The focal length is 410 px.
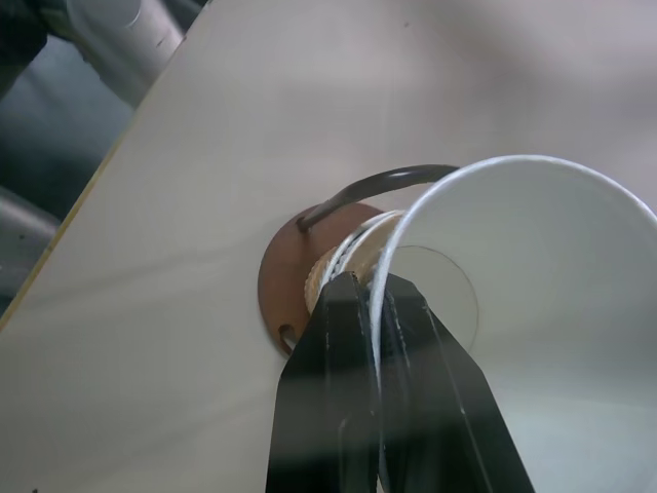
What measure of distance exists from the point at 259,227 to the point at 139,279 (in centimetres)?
7.3

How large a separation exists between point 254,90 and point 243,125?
0.079 feet

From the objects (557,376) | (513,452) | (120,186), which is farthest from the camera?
(120,186)

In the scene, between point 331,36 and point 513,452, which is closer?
point 513,452

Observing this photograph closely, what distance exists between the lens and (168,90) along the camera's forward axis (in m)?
0.238

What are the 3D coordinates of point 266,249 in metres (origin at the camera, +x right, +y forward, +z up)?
(-0.034, 0.243, -0.002)

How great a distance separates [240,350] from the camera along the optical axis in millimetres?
234

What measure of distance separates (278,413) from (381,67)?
267 mm

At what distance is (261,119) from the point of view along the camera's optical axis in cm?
25.0

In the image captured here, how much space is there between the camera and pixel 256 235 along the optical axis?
0.242 metres

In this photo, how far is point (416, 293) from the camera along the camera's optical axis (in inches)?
2.95

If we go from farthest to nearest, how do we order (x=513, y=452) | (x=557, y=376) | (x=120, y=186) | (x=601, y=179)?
1. (x=120, y=186)
2. (x=557, y=376)
3. (x=601, y=179)
4. (x=513, y=452)

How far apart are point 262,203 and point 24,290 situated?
0.445 ft

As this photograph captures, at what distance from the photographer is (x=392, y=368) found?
6.5 centimetres

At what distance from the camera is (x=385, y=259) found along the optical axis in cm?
7.4

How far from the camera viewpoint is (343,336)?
2.60 inches

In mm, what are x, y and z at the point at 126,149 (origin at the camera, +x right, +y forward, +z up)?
(-112, 229, 55)

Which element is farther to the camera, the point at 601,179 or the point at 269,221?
the point at 269,221

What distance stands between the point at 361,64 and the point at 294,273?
0.492ft

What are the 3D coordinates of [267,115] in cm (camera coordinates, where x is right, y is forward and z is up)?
(-3.5, 25.1, 8.1)

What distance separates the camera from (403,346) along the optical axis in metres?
0.065
